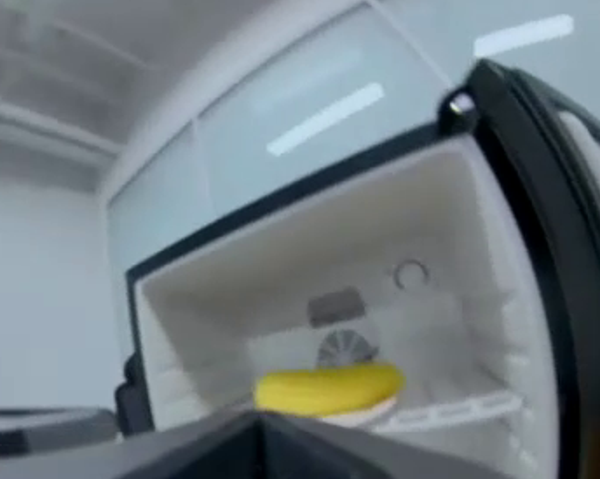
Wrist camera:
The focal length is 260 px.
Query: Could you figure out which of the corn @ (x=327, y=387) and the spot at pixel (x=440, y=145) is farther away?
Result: The more distant is the corn @ (x=327, y=387).
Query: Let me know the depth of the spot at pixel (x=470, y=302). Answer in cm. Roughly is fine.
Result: It's about 27 cm away.
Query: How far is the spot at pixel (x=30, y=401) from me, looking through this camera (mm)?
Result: Roughly 840 mm from the viewpoint.
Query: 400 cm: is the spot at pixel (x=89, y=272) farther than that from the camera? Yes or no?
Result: No
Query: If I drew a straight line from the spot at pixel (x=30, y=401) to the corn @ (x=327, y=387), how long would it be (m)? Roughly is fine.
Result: That's roughly 1.84 m.
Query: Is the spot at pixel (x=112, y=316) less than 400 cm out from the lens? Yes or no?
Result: Yes
